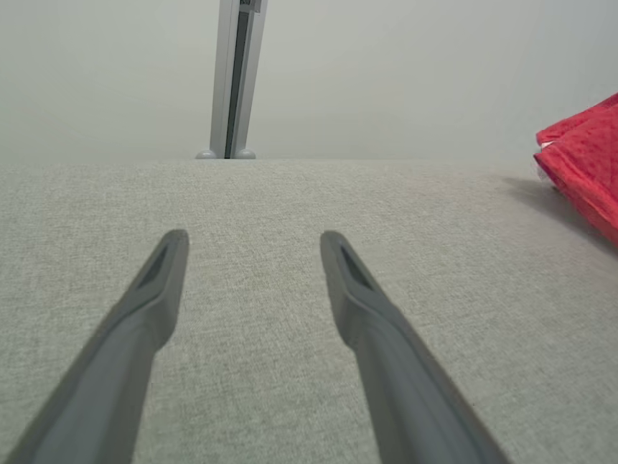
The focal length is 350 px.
Depth-wise, which is further back, the surface at <448, 179> or the surface at <573, 419>?
The surface at <448, 179>
quick q: the surface at <287, 70> under 20 centimetres from the cam?
No
Which of the surface at <439, 117> and the surface at <547, 296> is the camera farther from?
The surface at <439, 117>
Along the viewing direction, how far away is the surface at <420, 442> (centimetres)? A rough figure will do. Say it as you would aloud.
Six centimetres
Give me the depth of the surface at <21, 66>. Measure in centimetres. A rough figure will do. Say it as you would aloud.
Forty-two centimetres
I need the actual distance from the surface at <547, 296> to the surface at <420, 442>, not the on-screen one. Measure in centimetres. A rough figure will do. Say it as you would aloud.
Twenty-two centimetres
How far off is the surface at <439, 117> from the surface at <21, 66> (centimetres)? A rough figure will do. Say it as you would aloud.
Seventy-seven centimetres
